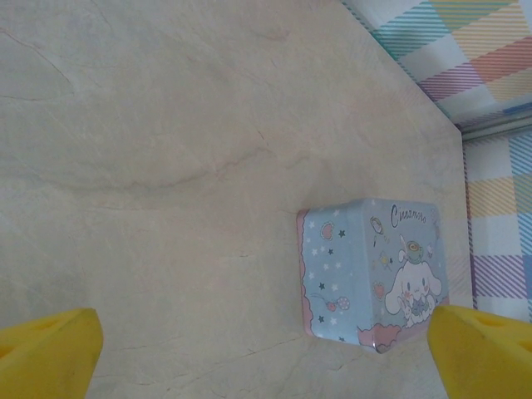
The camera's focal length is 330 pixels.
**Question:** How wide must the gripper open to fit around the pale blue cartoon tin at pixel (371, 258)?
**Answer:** about 12.5 centimetres

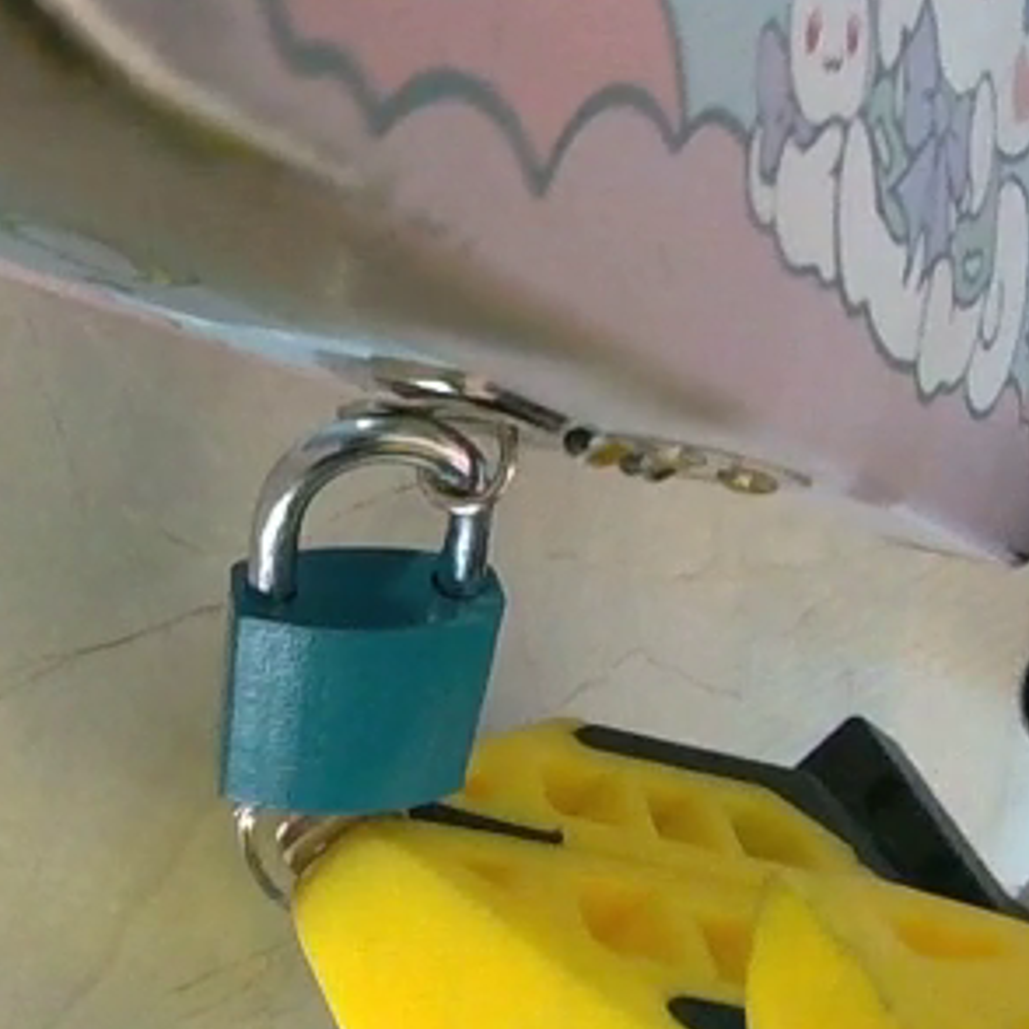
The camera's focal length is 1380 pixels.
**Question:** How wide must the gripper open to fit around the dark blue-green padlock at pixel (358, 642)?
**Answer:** about 2.5 centimetres

